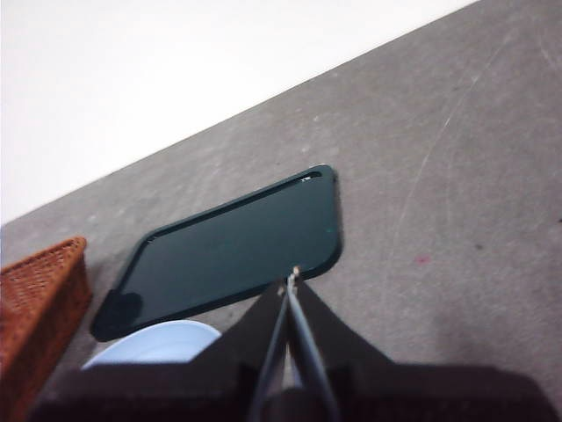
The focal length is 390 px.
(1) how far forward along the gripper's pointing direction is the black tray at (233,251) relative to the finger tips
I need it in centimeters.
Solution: 24.4cm from the fingertips.
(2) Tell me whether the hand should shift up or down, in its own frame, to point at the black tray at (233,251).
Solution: Go down.
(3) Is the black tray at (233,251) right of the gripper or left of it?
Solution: I'm going with left.
